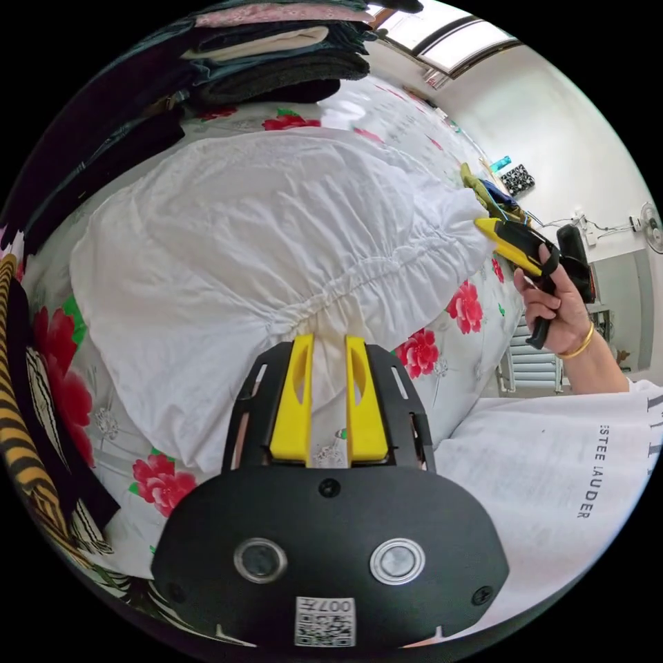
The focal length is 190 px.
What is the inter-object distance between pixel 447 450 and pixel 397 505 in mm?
282

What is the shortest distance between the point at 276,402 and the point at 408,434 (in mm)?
55

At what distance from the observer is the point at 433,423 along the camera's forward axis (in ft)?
0.80

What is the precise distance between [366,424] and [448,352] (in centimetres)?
28.2

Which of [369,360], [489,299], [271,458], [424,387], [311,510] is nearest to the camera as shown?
[311,510]

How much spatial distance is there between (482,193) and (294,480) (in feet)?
2.56

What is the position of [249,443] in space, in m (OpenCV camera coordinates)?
(-0.031, 0.039, 0.061)

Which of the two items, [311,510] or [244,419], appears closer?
[311,510]

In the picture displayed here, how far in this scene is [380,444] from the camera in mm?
64

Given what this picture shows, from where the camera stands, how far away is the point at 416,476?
0.05 meters

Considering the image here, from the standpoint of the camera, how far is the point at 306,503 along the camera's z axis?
4.2 cm

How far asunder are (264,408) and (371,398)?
0.05m

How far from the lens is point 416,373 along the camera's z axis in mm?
254

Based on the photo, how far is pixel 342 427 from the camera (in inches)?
7.73

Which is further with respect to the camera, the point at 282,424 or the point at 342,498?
the point at 282,424

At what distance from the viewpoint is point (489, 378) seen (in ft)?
1.17

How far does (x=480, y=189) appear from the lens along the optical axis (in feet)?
1.34

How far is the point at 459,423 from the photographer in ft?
0.91

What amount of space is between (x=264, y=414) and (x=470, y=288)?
453 mm

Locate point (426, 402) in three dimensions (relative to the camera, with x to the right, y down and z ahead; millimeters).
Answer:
(129, 90, 244)

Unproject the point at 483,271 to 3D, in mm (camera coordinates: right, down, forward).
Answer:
(385, -171, 396)

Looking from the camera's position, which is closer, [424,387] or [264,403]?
[264,403]

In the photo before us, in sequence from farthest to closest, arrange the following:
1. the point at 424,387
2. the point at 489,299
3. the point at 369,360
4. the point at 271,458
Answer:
1. the point at 489,299
2. the point at 424,387
3. the point at 369,360
4. the point at 271,458
